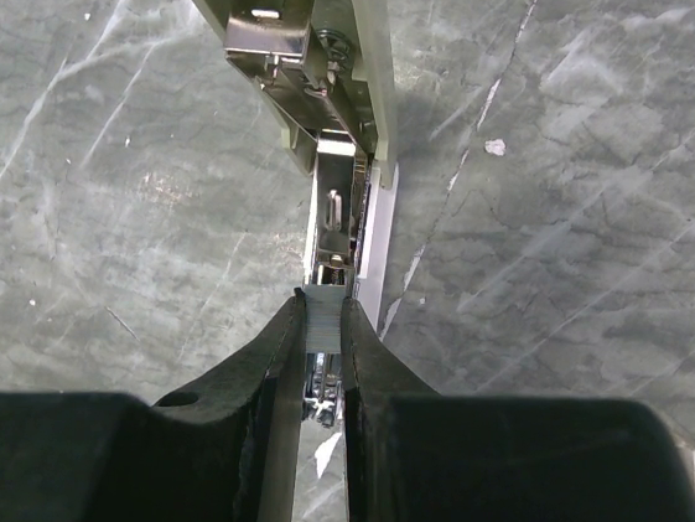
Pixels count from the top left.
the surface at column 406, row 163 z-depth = 6.9 inches.
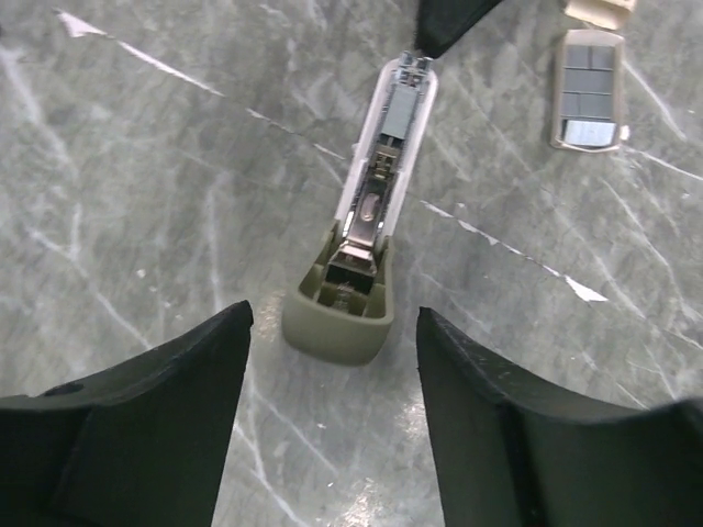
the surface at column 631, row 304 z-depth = 8.7 inches.
